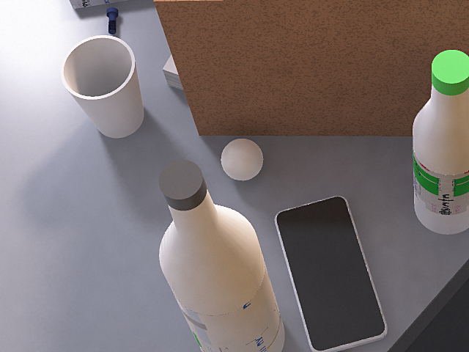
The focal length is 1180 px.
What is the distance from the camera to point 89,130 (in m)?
1.17

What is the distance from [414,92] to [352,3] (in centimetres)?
14.3

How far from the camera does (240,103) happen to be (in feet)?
3.58

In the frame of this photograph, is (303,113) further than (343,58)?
Yes

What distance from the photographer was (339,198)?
1.09 m

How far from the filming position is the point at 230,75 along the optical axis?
3.443 feet

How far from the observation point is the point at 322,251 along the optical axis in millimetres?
1065

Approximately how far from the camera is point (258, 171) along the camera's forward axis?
1.10m

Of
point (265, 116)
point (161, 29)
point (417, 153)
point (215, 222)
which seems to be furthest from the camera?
point (161, 29)

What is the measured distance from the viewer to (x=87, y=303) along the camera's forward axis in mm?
1084

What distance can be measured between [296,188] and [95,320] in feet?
0.73

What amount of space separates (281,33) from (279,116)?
5.37 inches

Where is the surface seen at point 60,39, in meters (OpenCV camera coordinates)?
(-0.182, -0.142, 1.231)

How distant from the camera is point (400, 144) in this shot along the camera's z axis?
1115 mm

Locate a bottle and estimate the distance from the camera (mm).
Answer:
(216, 268), 850 mm

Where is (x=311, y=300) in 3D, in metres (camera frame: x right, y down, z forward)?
(0.069, 0.110, 1.045)

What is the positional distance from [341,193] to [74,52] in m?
0.28

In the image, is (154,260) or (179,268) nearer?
(179,268)
